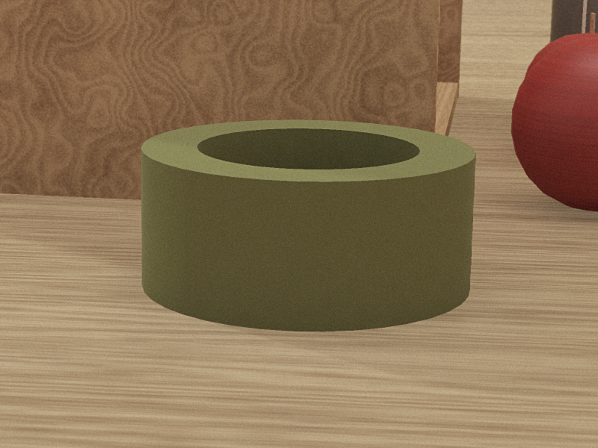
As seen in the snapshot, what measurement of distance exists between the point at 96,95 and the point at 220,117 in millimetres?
54

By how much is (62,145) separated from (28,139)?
1.5 centimetres

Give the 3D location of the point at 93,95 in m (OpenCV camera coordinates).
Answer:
(-0.087, -0.055, 0.660)

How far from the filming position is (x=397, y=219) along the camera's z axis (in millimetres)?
487

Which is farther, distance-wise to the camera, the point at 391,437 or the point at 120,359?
the point at 120,359

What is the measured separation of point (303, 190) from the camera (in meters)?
0.477

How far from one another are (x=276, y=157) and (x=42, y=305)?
108 mm

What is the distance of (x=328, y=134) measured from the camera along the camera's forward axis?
0.568 metres

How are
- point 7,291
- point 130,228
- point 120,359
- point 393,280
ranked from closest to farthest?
point 120,359, point 393,280, point 7,291, point 130,228

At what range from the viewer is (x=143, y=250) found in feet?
1.732

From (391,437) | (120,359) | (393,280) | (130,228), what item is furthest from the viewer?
(130,228)

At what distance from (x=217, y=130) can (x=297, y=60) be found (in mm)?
95

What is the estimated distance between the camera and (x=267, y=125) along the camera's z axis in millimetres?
573

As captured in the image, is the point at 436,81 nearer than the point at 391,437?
No

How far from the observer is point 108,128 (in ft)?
2.174

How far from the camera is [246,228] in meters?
0.483

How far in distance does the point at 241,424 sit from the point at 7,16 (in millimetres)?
306

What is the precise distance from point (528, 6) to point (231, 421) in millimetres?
1221

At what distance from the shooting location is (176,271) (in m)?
0.502

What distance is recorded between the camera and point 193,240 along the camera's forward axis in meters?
0.494

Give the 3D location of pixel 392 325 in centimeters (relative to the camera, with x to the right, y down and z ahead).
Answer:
(3.0, 3.2, 49.4)

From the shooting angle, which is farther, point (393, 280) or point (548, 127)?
point (548, 127)

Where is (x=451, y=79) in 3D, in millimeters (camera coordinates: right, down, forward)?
(94, -89, 963)
